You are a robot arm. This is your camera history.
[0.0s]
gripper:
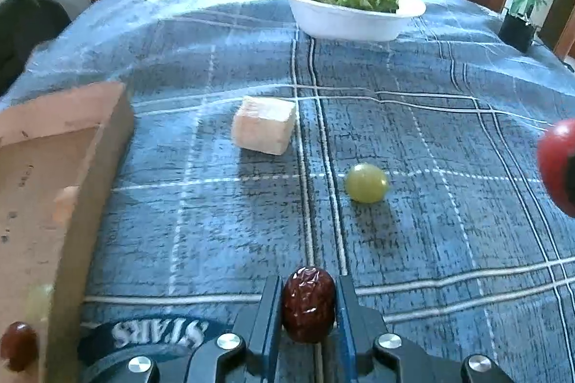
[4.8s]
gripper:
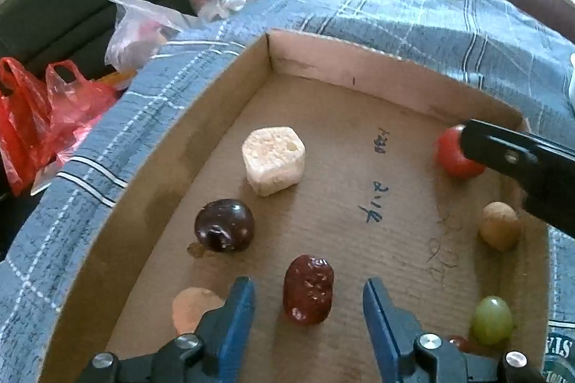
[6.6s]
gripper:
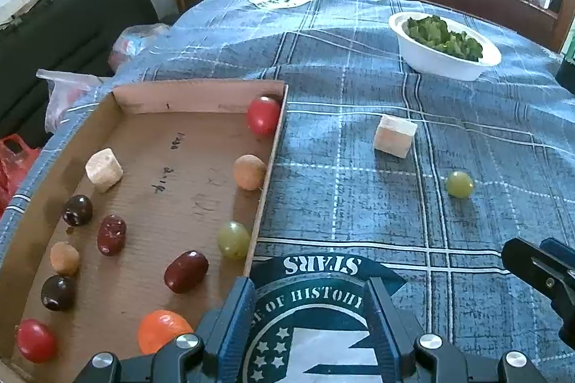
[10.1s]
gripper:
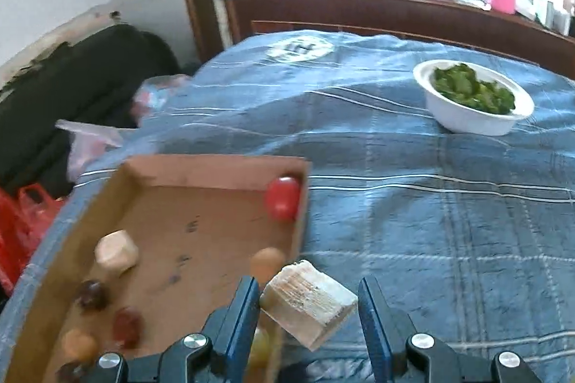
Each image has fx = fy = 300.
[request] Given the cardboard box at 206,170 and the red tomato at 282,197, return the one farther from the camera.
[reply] cardboard box
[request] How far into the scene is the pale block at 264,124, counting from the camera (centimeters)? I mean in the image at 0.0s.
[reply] 15.7
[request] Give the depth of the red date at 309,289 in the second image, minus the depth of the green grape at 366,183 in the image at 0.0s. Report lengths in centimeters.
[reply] -3.0
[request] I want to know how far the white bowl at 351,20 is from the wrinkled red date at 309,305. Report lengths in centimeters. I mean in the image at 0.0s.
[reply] 22.4
